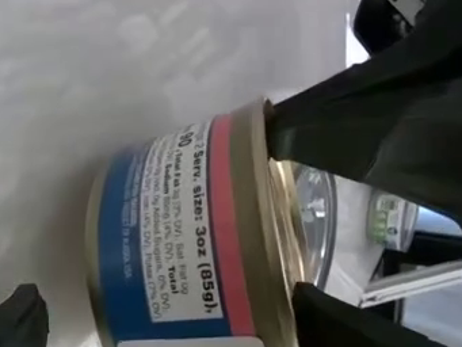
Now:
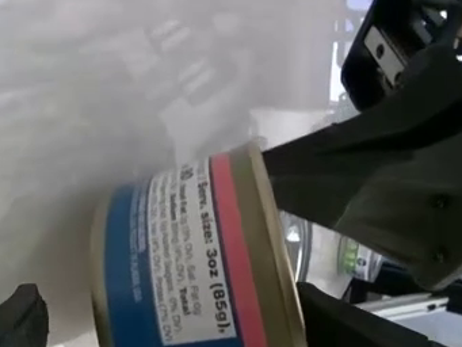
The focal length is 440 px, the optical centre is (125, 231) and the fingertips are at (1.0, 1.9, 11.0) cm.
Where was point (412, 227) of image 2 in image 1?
[453, 169]
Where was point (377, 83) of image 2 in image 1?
[394, 31]
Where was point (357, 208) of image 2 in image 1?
[388, 154]
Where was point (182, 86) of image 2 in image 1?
[184, 57]
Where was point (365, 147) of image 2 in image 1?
[389, 86]
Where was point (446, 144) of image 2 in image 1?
out of view
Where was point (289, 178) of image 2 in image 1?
[309, 128]
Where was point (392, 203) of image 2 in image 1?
[427, 145]
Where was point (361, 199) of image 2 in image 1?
[391, 144]
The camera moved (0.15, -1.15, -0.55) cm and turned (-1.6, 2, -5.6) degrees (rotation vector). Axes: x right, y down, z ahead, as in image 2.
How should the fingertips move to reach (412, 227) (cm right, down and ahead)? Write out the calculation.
Match in image 1: (453, 169)
Lens distortion: small
Without the rotation = (453, 169) rotated by (1.6, -2, 5.6) degrees = (436, 189)
Disparity in y = 189 - 227 = -38 px
Pixels from centre = 189 - 231 = -42 px
Depth = (focal length · move down - pixels from centre · move ahead) / disparity = (440 · (-1.15) - (-42) · (-0.55)) / (-38) = (-506 - 23.1) / (-38) = -529.1 / (-38) = 13.9 cm
Right of the camera ≈ 9.2 cm
Down from the camera ≈ -0.2 cm
From the fingertips = (right, down, depth) - fingertips = (9.2, -0.2, 13.9) - (1.0, 1.9, 11.0) = (8.2, -2.1, 2.9) cm
Between the fingers? no
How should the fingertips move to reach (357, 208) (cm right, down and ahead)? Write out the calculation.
Match in image 1: (388, 154)
Lens distortion: small
Without the rotation = (388, 154) rotated by (1.6, -2, 5.6) degrees = (375, 168)
Disparity in y = 168 - 208 = -40 px
Pixels from centre = 168 - 231 = -63 px
Depth = (focal length · move down - pixels from centre · move ahead) / disparity = (440 · (-1.15) - (-63) · (-0.55)) / (-40) = (-506 - 34.65) / (-40) = -540.65 / (-40) = 13.5 cm
Right of the camera = (x - centre x) · depth / focal length = (357 - 125) · 13.5 / 440 = 7.1 cm
Down from the camera = (y - centre y) · depth / focal length = (208 - 231) · 13.5 / 440 = -0.7 cm
From the fingertips = (right, down, depth) - fingertips = (7.1, -0.7, 13.5) - (1.0, 1.9, 11.0) = (6.1, -2.6, 2.5) cm
Between the fingers? no
